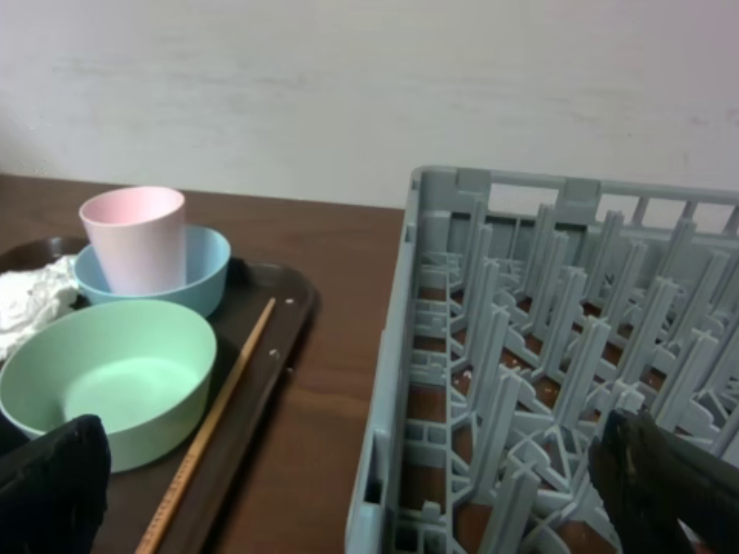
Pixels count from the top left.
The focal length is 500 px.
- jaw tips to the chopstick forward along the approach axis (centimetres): 11.0
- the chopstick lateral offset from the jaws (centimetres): 9.1 to the left
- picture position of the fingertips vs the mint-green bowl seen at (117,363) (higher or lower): lower
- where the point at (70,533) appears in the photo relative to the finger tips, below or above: below
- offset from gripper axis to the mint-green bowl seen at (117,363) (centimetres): 15.5 to the left, 12.5 down
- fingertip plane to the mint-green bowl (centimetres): 21.0
